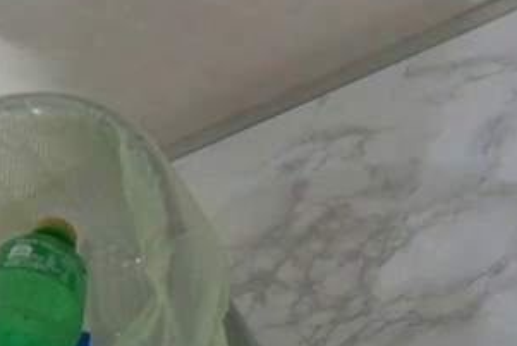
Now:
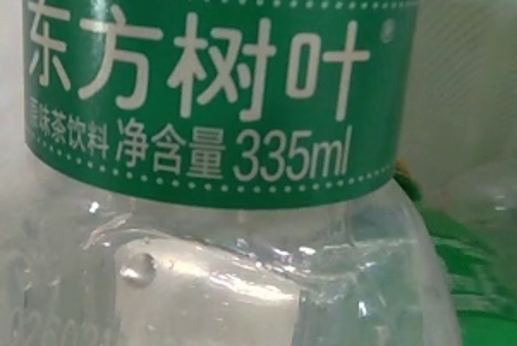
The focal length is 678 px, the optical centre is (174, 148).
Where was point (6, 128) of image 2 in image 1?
out of view
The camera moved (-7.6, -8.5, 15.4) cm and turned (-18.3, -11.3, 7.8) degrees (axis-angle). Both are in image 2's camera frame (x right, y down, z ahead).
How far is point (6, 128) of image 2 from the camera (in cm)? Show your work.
In image 1: out of view, so can't triangulate
Depth ≈ 66.3 cm
